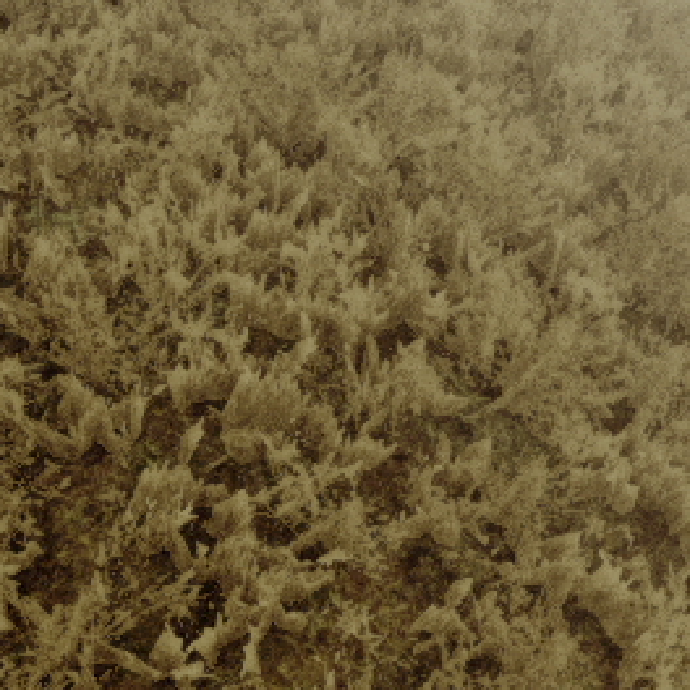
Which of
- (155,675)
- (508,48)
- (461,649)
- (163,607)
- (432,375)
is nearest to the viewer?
(155,675)

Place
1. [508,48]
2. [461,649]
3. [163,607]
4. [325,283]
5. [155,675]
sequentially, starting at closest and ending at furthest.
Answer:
[155,675]
[461,649]
[163,607]
[325,283]
[508,48]

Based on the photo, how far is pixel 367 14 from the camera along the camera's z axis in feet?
17.4

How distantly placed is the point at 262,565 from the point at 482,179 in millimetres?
2313

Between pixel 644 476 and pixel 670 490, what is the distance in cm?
19

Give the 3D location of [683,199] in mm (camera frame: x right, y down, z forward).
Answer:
(1891, -810, 4371)

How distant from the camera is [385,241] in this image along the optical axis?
4527 mm

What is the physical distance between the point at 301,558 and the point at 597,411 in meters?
1.75

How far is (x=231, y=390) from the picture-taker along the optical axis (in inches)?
157

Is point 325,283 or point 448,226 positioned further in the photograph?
point 448,226

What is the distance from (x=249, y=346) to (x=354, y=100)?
1590mm

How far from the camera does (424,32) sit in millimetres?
5588

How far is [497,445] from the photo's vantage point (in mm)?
4138

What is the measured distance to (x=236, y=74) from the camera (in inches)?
183

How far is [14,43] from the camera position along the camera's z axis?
454 cm

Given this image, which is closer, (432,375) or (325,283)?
(432,375)

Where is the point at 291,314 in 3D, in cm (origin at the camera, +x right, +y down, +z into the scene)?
(-21, -14, 411)

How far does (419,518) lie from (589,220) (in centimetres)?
212

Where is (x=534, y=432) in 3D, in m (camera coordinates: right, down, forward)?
(0.97, 0.44, 4.08)

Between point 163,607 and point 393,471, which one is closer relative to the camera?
point 163,607

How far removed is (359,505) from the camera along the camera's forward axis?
3.38m

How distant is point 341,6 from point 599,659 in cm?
433

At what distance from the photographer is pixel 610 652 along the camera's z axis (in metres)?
3.63
